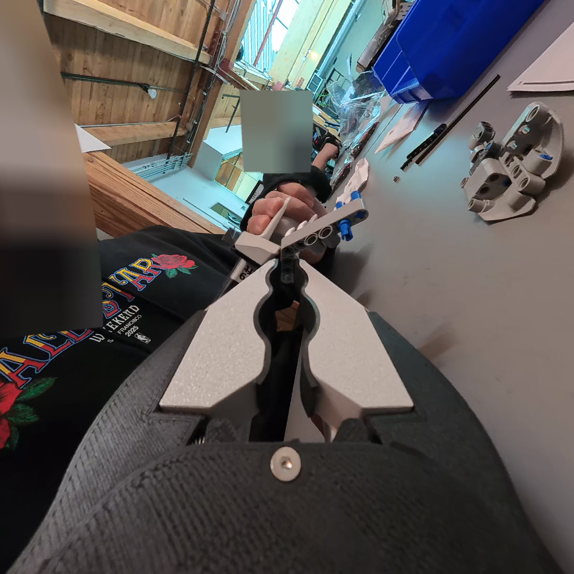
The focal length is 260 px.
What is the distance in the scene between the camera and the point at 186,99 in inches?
184.84

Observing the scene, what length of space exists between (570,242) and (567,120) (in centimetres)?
9.5

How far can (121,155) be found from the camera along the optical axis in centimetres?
408.5

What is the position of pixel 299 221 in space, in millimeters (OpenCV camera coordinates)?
(12, -63, 241)

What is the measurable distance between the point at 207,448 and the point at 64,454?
238mm

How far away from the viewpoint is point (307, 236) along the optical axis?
0.439ft

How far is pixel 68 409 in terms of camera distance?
21.7 centimetres

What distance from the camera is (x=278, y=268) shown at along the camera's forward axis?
126mm

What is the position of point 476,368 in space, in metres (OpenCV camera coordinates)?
(0.083, 0.035, 0.114)

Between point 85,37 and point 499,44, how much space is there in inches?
158.90

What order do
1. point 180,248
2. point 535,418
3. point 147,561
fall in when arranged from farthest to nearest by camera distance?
point 180,248 → point 535,418 → point 147,561

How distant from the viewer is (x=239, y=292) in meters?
0.104

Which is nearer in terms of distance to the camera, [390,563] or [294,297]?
[390,563]

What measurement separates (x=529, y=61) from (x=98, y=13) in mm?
3704

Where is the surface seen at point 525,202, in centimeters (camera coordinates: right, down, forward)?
(12.5, -4.5, 13.5)

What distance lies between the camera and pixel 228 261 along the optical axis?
455 millimetres

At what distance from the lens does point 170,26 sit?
3525 mm

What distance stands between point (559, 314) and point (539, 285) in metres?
0.017

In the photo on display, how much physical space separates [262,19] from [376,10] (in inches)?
81.79

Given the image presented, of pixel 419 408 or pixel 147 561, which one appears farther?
pixel 419 408

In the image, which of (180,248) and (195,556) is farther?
(180,248)

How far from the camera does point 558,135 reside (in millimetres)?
123

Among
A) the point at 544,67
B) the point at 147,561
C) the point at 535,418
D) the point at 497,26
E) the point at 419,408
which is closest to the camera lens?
the point at 147,561
